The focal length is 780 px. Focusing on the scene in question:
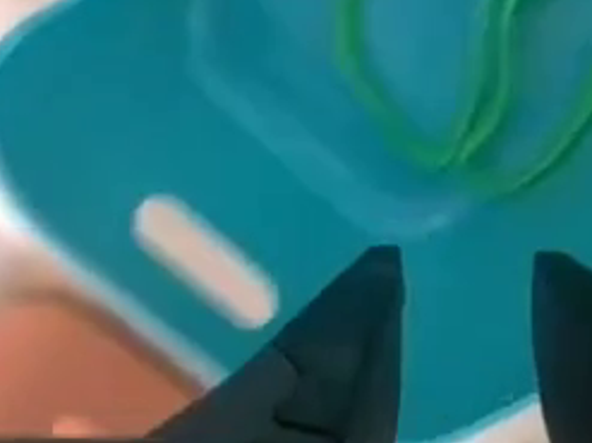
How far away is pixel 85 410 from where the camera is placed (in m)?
0.21

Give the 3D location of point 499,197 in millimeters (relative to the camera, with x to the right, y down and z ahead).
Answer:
(47, -5, 173)

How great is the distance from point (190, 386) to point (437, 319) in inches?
4.03

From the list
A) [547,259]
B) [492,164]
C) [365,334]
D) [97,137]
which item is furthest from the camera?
[492,164]

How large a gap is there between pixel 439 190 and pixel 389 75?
0.098 ft

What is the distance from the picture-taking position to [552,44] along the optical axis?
0.15 m

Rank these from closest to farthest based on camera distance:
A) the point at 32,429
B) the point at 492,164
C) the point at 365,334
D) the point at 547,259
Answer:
the point at 365,334
the point at 547,259
the point at 492,164
the point at 32,429

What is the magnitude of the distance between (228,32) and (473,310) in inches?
3.13

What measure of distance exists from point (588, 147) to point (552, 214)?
0.02 metres

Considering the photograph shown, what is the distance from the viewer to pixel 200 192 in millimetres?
161

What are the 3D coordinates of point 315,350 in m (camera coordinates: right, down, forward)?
(0.002, 0.012, 0.075)

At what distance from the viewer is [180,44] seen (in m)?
0.17

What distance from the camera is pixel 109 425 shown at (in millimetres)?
210

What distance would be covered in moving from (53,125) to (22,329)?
0.10 meters

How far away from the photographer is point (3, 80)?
0.13 meters

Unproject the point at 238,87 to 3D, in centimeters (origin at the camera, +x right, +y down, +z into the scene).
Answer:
(-1.2, -3.1, 17.7)

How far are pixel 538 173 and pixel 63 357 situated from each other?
0.433 feet

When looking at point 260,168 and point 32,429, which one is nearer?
point 260,168

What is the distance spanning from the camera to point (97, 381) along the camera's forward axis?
216 mm

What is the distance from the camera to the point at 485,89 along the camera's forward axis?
16.1 cm

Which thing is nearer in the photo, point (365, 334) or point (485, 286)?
point (365, 334)

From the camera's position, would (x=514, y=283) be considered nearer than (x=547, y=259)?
No

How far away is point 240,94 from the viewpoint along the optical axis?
17.8 centimetres
